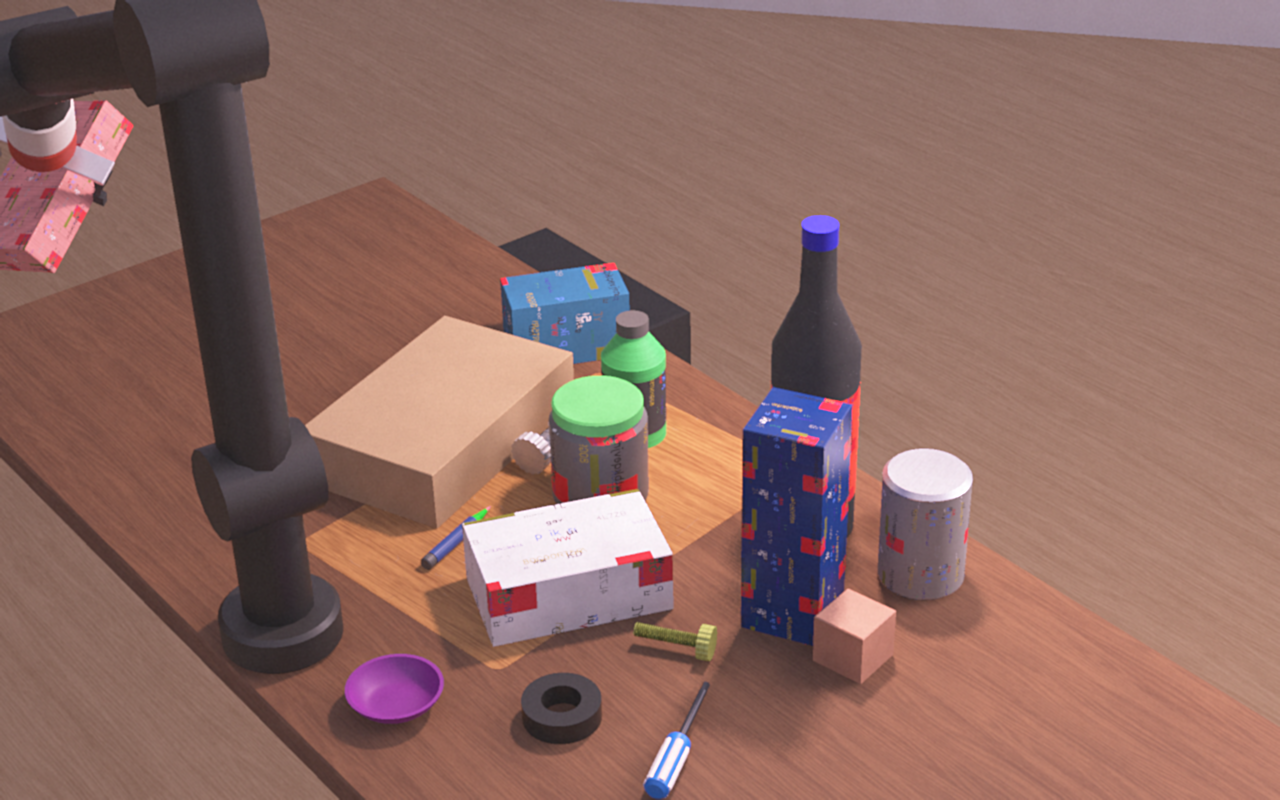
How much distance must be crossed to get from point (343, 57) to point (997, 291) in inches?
74.83

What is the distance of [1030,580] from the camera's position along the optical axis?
5.685 ft

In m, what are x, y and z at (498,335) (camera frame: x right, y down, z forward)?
(-0.138, -0.063, 1.978)

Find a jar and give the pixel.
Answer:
[598, 439]

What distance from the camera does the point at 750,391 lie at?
3727 mm

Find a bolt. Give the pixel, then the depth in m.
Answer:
[682, 638], 1.650 m

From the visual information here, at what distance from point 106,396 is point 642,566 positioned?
2.112ft

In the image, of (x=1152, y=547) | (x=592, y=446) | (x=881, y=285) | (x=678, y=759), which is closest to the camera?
(x=678, y=759)

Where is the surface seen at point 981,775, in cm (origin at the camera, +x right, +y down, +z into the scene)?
(25.9, 28.5, 153.4)

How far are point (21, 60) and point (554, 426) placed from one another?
540 millimetres

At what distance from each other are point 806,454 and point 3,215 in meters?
0.822

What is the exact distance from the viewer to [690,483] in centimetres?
186.3

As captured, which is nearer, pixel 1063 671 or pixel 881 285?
pixel 1063 671

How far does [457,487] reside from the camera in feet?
5.982

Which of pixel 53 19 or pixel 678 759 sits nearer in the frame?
pixel 678 759

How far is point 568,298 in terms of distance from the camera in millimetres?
2006

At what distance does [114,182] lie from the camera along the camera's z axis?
4.502 m

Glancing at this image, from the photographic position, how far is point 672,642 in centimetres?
165.6

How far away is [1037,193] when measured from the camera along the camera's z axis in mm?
4369
